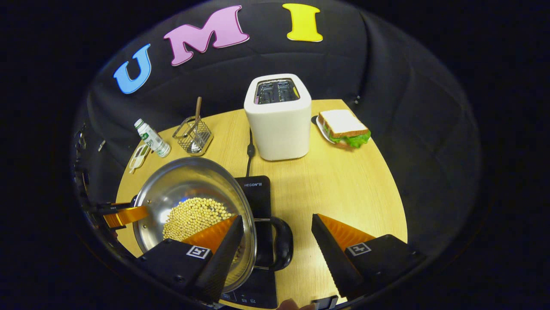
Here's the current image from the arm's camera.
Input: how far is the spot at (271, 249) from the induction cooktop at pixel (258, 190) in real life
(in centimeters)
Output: 12.4 centimetres
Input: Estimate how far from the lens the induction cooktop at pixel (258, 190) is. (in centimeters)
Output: 24.9 centimetres
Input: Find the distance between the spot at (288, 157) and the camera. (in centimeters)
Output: 32.5 centimetres
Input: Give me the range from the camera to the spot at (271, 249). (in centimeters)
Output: 17.9 centimetres
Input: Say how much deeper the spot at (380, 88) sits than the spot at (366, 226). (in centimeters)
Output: 27.9 centimetres
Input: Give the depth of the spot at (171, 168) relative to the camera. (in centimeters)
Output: 21.3 centimetres
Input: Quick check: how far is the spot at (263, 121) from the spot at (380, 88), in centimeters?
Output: 72.3 centimetres
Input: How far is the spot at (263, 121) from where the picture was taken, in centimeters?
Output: 23.0 centimetres
